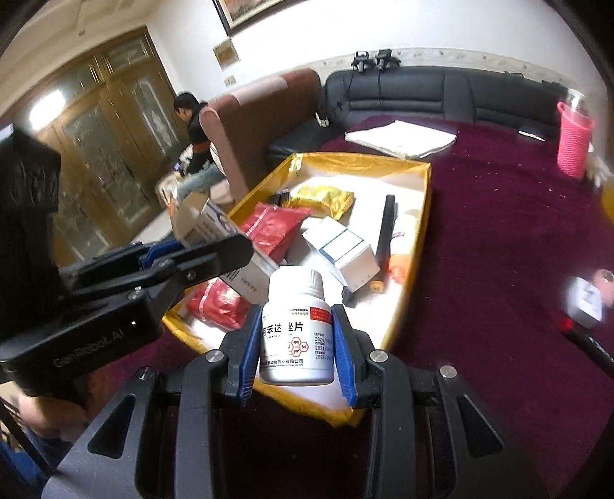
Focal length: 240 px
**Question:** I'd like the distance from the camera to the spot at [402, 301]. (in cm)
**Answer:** 15.3

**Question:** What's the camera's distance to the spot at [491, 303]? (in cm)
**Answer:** 15.4

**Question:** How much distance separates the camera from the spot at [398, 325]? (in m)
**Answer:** 0.158

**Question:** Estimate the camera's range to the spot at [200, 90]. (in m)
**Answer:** 2.109

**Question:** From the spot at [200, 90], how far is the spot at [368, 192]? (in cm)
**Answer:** 280.9

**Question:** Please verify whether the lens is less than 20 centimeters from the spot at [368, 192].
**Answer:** No

